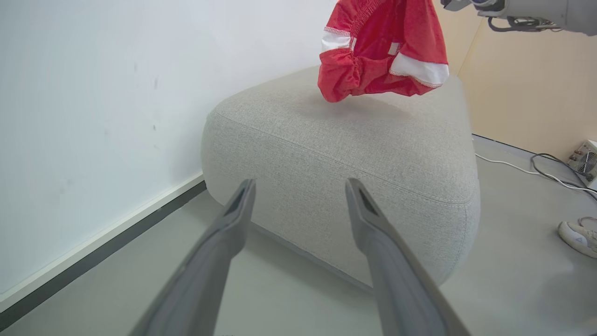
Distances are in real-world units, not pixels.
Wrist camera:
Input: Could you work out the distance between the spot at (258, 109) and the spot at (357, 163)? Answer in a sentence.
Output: Measured in 3D, the distance from the spot at (258, 109) to the spot at (357, 163) is 21.3 centimeters.
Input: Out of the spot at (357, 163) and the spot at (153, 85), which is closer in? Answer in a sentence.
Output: For the spot at (357, 163) versus the spot at (153, 85), closer to the camera is the spot at (357, 163).
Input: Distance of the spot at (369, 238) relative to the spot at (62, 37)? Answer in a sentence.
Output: In the real scene, the spot at (62, 37) and the spot at (369, 238) are separated by 47.9 centimeters, point to point.
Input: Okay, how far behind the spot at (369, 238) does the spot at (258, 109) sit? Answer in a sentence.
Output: Relative to the camera, the spot at (258, 109) is deeper than the spot at (369, 238) by 34.4 centimeters.
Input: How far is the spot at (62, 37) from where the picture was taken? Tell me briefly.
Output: The depth at the spot at (62, 37) is 30.7 centimeters.
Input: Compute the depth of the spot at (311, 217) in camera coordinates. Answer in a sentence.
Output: The spot at (311, 217) lies at roughly 40.1 centimeters from the camera.
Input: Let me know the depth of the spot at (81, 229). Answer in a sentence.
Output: Relative to the camera, the spot at (81, 229) sits at a depth of 42.8 centimeters.
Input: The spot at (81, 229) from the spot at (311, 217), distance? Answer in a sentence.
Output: The straight-line distance between the spot at (81, 229) and the spot at (311, 217) is 45.1 centimeters.
